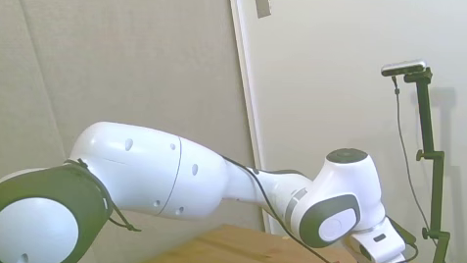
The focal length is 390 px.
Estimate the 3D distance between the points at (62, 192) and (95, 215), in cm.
3.9
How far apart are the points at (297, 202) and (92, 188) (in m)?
0.313
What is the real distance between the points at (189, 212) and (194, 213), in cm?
0.7
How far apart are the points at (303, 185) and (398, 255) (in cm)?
20.0
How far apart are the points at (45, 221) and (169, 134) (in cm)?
18.1
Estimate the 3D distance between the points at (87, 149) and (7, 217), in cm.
11.3
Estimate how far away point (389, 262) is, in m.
0.651
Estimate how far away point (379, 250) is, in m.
0.645
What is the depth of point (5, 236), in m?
0.340
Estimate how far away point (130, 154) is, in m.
0.441
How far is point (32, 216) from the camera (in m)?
0.348
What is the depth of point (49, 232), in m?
0.354
